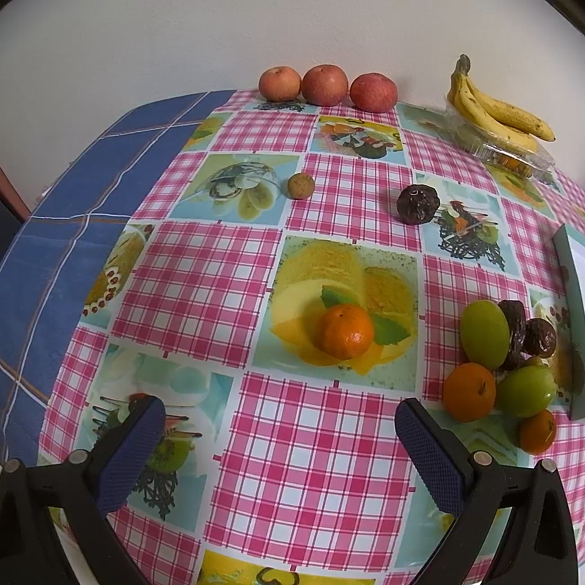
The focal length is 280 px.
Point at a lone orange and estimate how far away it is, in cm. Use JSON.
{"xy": [346, 330], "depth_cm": 15.9}
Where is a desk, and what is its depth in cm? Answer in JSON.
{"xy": [192, 297], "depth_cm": 20.8}
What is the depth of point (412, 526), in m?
0.12
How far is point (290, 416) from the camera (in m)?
0.17
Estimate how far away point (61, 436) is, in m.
0.16
